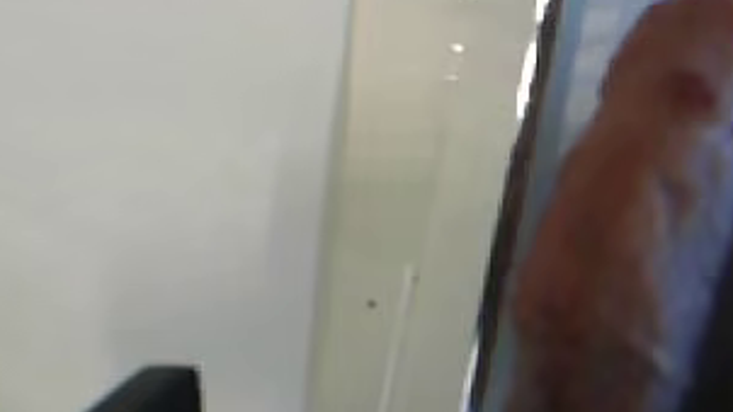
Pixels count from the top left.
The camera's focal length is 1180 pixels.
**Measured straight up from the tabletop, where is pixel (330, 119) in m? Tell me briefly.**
It's 0.000 m up.

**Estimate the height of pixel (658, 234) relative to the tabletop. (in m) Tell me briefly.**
It's 0.078 m up.

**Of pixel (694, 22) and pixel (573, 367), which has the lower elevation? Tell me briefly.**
Pixel (694, 22) is lower.

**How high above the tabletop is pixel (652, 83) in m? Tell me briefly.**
Its height is 0.067 m.

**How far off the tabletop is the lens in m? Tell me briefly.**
It's 0.175 m up.

